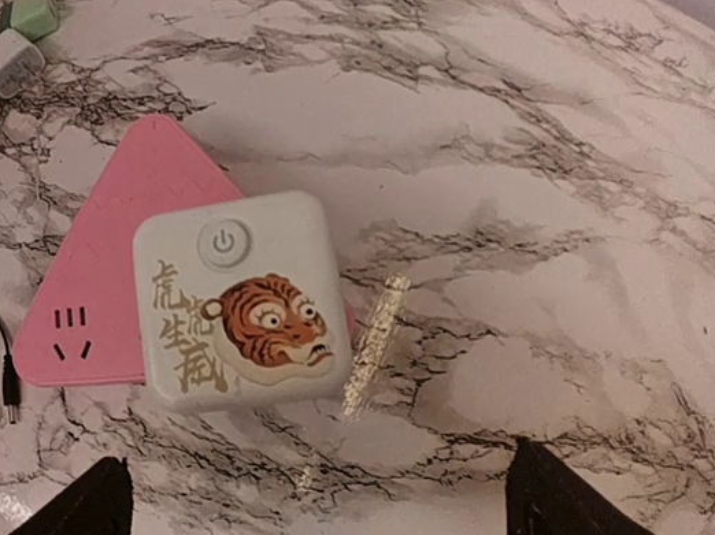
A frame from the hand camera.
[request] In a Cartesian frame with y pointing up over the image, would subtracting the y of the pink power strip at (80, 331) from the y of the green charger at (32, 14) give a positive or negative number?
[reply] positive
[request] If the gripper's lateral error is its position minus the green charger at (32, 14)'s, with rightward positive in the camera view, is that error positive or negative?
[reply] positive
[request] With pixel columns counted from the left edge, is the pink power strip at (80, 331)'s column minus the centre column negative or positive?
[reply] negative
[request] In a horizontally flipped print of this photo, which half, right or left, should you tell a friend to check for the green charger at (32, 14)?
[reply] right
